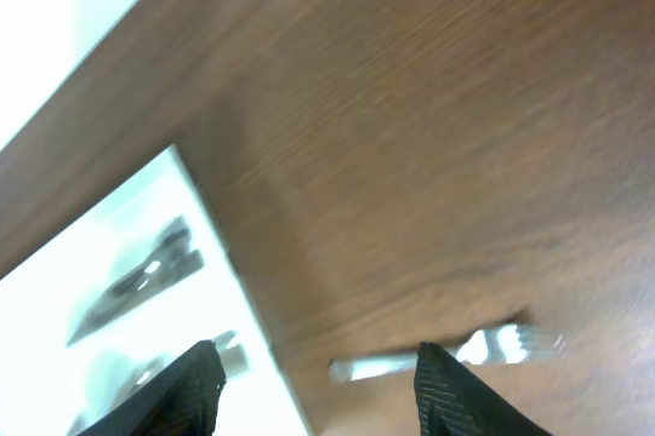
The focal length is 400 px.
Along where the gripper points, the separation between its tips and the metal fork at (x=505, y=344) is 164 millimeters.
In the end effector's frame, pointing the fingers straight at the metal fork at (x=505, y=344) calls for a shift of 147 millimeters to the right and 145 millimeters down.
